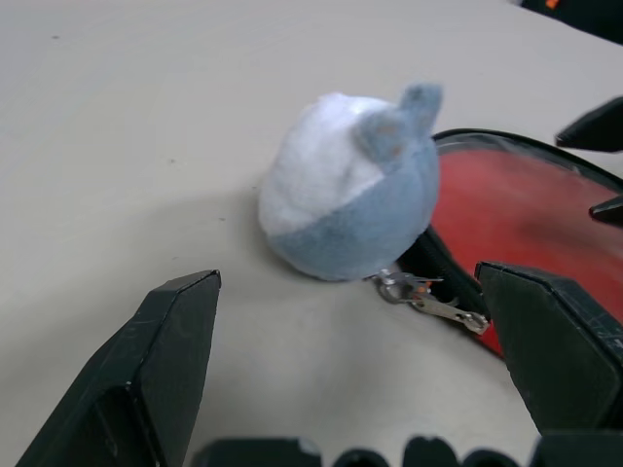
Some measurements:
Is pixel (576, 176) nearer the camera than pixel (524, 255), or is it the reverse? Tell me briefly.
The nearer one is pixel (524, 255).
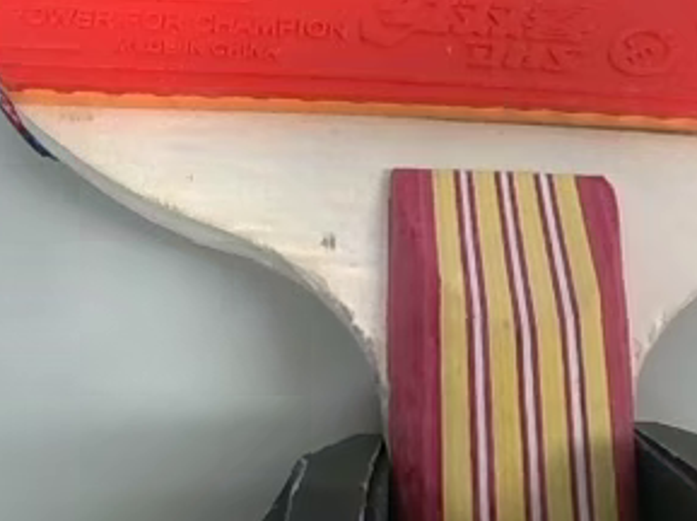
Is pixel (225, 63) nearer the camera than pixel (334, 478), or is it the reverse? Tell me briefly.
The nearer one is pixel (334, 478).
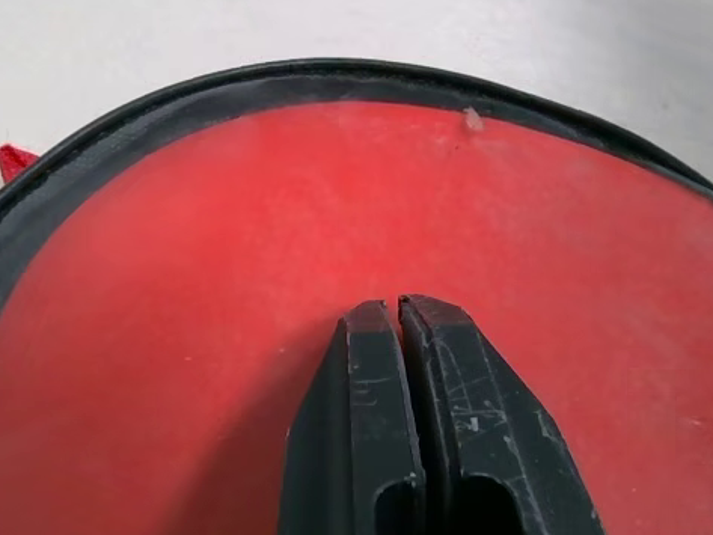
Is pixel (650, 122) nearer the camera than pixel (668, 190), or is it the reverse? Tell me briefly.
The nearer one is pixel (668, 190).
